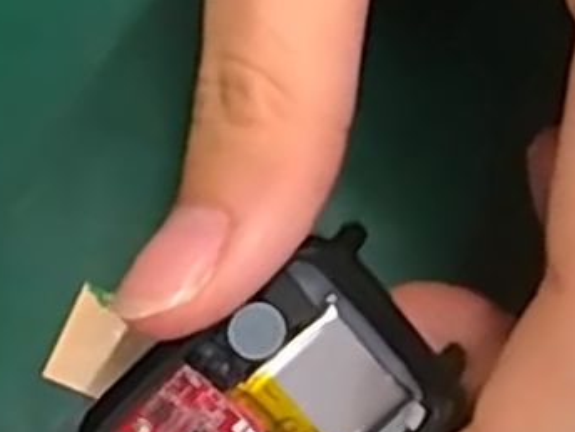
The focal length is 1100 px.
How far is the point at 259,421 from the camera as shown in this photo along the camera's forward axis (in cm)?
13.9

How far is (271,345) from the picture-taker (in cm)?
13.6

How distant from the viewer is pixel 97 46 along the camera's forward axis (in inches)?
6.93

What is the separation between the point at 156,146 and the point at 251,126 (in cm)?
4.4

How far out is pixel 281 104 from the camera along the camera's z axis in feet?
0.427

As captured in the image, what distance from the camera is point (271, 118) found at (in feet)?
0.427

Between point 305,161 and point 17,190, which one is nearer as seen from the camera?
point 305,161

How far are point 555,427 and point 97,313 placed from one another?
0.226 feet

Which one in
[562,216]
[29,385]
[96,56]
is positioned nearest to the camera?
[562,216]

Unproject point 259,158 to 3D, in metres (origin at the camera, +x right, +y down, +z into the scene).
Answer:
(-0.003, -0.007, 0.129)

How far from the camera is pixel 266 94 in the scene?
0.130 m

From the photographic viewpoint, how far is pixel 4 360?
0.507 feet

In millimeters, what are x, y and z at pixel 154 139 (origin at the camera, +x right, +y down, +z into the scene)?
(-21, -12, 171)

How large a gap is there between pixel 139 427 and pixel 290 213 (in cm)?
3.3

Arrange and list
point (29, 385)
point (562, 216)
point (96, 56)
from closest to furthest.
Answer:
point (562, 216), point (29, 385), point (96, 56)

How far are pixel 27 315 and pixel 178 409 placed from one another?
34 mm

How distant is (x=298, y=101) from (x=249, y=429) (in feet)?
0.136

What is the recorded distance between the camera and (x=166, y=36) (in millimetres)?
177

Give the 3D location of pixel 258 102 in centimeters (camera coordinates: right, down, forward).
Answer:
(-0.4, -1.3, 13.0)

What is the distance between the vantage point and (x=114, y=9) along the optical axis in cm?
17.9

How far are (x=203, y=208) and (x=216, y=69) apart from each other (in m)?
0.017

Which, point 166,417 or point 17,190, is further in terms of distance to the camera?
point 17,190

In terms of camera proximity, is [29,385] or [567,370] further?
[29,385]
